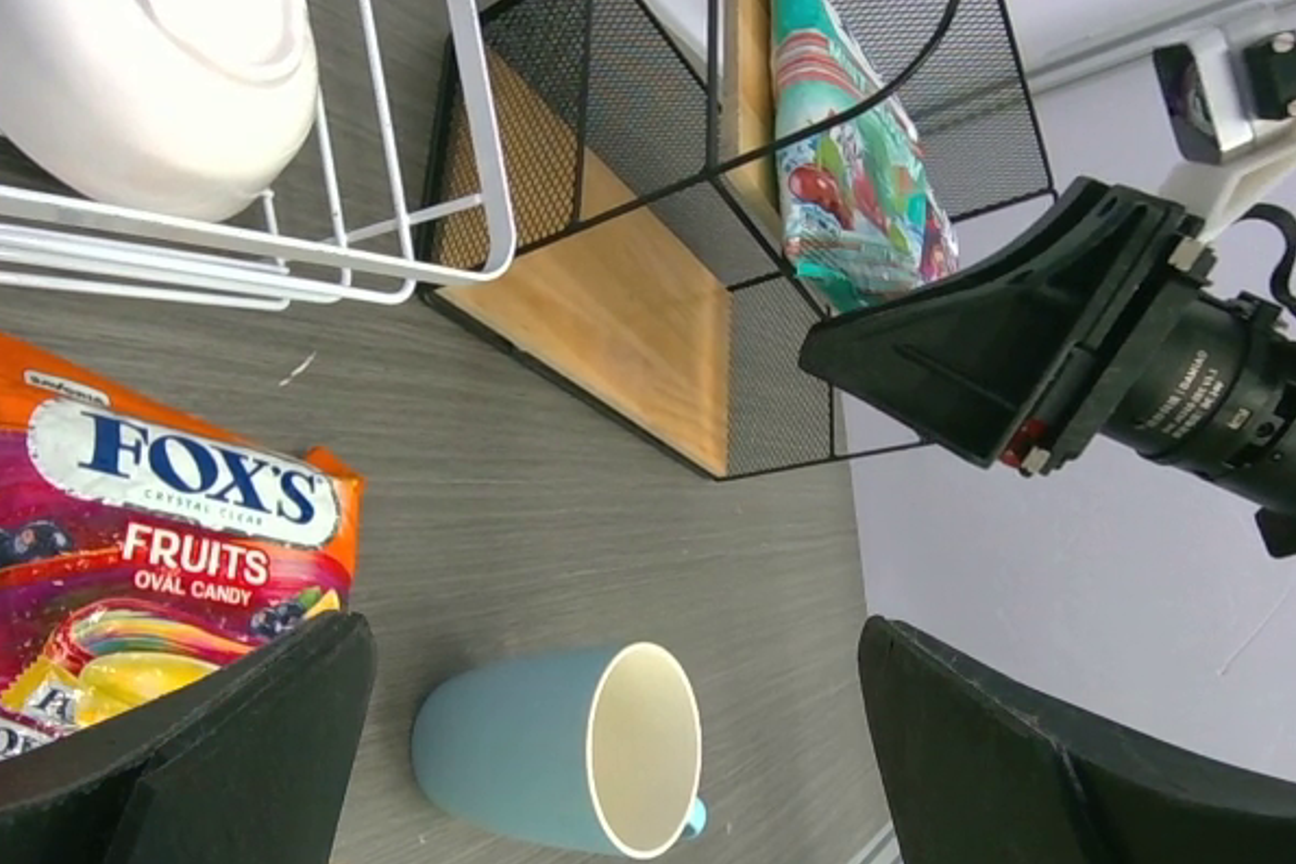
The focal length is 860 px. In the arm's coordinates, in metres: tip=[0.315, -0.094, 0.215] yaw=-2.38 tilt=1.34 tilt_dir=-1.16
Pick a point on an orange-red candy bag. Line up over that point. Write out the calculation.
Orange-red candy bag: at (138, 547)
Where the gripper would land: (138, 675)
Offset right in the image ≈ -0.004 m
Offset up in the image ≈ 0.036 m
Image right, in the arm's axes = (cos(yaw), sin(yaw)) = (cos(-2.38), sin(-2.38)) = (-0.724, -0.690)
Image up, in the arm's axes = (-sin(yaw), cos(yaw)) = (0.690, -0.724)
Move = offset right * image right + offset up * image up = -0.004 * (-0.724, -0.690) + 0.036 * (0.690, -0.724) = (0.028, -0.023) m
Target = tip + move = (0.315, -0.094) + (0.028, -0.023) = (0.343, -0.117) m
Length of the move = sqrt(0.028^2 + (-0.023)^2) = 0.036 m
Lined up before moving (within 0.02 m)? 0.036 >= 0.02, so no
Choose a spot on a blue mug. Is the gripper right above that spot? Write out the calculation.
Blue mug: at (554, 749)
Where the gripper would land: (138, 675)
Offset right in the image ≈ 0.128 m
Offset up in the image ≈ -0.020 m
Image right, in the arm's axes = (cos(yaw), sin(yaw)) = (cos(-2.38), sin(-2.38)) = (-0.724, -0.690)
Image up, in the arm's axes = (-sin(yaw), cos(yaw)) = (0.690, -0.724)
Move = offset right * image right + offset up * image up = 0.128 * (-0.724, -0.690) + (-0.020) * (0.690, -0.724) = (-0.106, -0.074) m
Target = tip + move = (0.315, -0.094) + (-0.106, -0.074) = (0.209, -0.168) m
Length of the move = sqrt((-0.106)^2 + (-0.074)^2) = 0.129 m
Lined up (within 0.02 m)? 0.129 >= 0.02, so no
